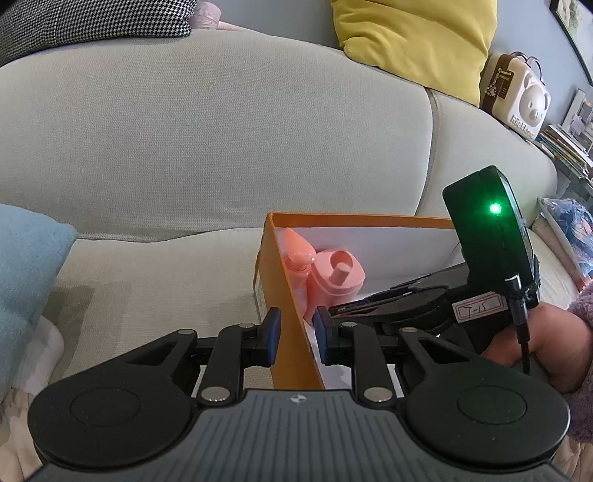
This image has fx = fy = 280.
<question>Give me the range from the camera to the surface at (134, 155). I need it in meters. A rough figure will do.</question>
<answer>Somewhere near 0.31 m.</answer>
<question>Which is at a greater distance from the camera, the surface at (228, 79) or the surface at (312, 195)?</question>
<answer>The surface at (312, 195), it's more distant.</answer>
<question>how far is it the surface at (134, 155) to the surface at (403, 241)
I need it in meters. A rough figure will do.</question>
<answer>Close to 0.37 m.</answer>
